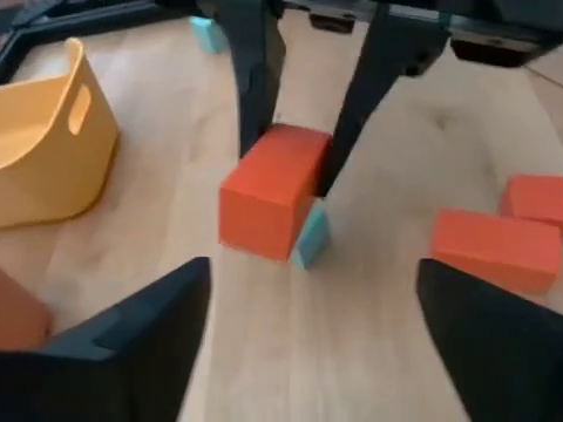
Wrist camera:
[INFO] in-hand camera vertical offset from the gripper axis to the red-orange block at [268, 189] (mm): up 17
[INFO] end effector approach distance the red block at [536, 199] (mm): 101
[INFO] the orange bin at [7, 145] horizontal side vs hand: left
[INFO] fingers to the orange bin at [7, 145] forward along the approach axis (mm): 276
[INFO] the red-orange block at [268, 189] offset left or right of the jaws (mm): left 15
